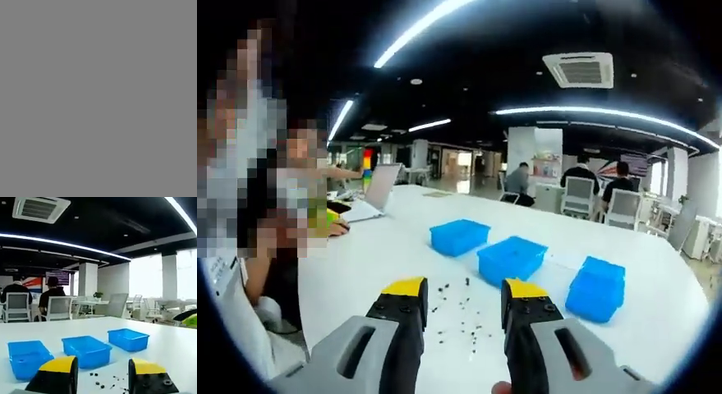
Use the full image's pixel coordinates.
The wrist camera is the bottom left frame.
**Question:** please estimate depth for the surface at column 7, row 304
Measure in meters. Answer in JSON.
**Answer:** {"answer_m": 2.222}

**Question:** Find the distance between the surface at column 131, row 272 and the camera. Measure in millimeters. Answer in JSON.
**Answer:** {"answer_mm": 5409}

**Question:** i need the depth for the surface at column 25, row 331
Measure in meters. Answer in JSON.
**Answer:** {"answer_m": 0.770}

